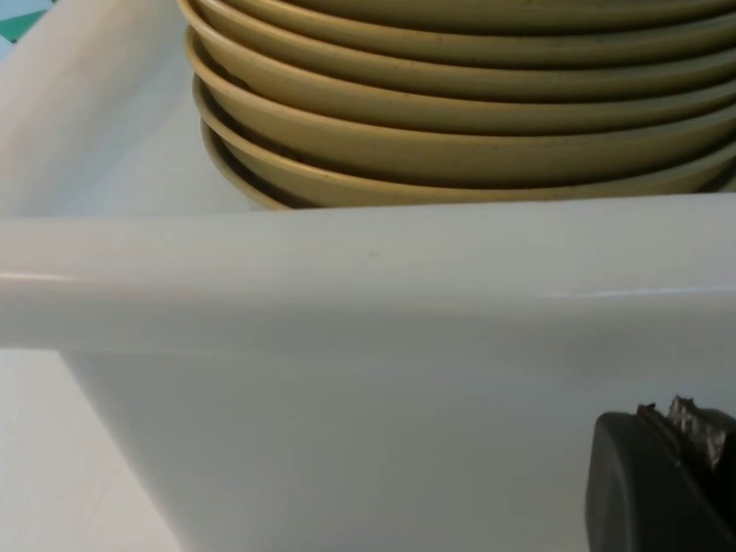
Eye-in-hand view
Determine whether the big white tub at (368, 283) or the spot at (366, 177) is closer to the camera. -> I'd say the big white tub at (368, 283).
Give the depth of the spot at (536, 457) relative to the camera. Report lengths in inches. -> 7.3 in.
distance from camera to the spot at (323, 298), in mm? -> Depth: 128 mm.
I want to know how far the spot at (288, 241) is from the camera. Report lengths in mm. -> It's about 136 mm away.
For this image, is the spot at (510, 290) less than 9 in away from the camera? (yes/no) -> Yes.
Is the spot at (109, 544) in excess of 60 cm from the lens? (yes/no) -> No.
